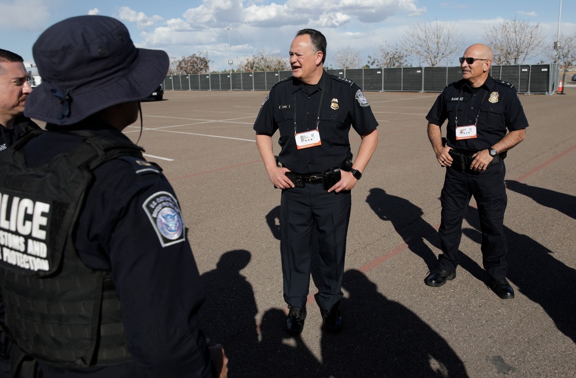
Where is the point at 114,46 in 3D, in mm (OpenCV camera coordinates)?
(-478, -392, 1256)

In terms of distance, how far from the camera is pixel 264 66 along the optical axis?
211 ft

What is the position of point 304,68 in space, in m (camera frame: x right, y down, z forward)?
(0.11, -0.81, 3.09)

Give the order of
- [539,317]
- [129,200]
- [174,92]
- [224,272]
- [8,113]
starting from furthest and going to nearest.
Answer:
[174,92] → [224,272] → [539,317] → [8,113] → [129,200]

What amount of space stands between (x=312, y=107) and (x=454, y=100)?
4.99ft

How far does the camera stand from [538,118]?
15.4 meters

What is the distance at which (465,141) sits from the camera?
3903mm

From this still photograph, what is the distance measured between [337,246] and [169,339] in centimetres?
221

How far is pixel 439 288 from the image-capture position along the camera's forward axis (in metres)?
3.92

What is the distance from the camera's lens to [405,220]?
5.60m

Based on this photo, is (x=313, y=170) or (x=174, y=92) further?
(x=174, y=92)

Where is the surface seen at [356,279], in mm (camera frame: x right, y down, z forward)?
(605, 805, 4067)

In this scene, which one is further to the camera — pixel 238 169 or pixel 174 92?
pixel 174 92

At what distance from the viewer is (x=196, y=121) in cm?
1664

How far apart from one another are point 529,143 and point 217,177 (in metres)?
7.42

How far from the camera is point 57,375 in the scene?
1.37m

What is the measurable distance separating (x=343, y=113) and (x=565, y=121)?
14.2 metres

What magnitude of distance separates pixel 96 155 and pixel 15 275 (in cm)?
45

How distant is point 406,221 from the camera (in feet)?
18.2

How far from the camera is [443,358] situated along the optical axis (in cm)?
296

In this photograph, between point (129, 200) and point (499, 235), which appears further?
point (499, 235)

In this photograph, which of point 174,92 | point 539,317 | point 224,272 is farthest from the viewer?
point 174,92

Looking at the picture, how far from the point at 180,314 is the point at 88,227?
33 centimetres
